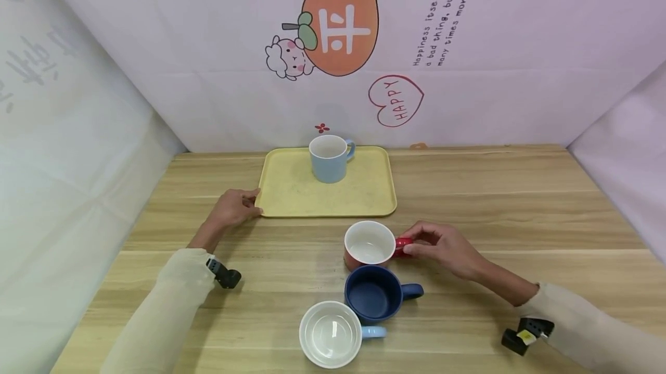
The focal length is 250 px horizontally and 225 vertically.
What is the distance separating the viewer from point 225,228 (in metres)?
0.418

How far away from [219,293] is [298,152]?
1.282 feet

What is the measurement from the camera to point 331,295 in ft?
1.407

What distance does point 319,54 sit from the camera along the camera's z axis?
1.423 ft

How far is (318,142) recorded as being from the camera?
1.705 ft

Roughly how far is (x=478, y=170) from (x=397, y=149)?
19.3cm

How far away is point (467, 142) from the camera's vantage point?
612 mm

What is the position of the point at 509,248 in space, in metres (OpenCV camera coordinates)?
(0.342, 0.131, 0.464)

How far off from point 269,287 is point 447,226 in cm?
32.1

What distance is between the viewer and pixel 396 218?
0.510 metres

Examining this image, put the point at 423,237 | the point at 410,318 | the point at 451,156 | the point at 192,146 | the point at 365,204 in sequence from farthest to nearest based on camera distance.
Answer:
the point at 192,146, the point at 451,156, the point at 365,204, the point at 423,237, the point at 410,318

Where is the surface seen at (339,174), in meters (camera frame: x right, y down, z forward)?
(0.029, -0.030, 0.575)

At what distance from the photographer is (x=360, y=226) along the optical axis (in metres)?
0.398

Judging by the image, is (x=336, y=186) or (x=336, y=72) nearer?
(x=336, y=72)

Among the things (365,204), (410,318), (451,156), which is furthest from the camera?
(451,156)

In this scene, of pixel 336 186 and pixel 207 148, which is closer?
pixel 336 186

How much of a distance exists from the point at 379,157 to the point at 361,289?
13.38 inches

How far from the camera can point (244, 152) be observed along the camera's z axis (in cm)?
66.8

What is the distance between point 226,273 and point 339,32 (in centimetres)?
46.9

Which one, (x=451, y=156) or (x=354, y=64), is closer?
(x=354, y=64)

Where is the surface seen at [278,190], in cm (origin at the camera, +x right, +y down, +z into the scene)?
(-11.1, 0.9, 57.2)

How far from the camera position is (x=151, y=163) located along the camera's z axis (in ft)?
1.884

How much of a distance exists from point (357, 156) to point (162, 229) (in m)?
0.473
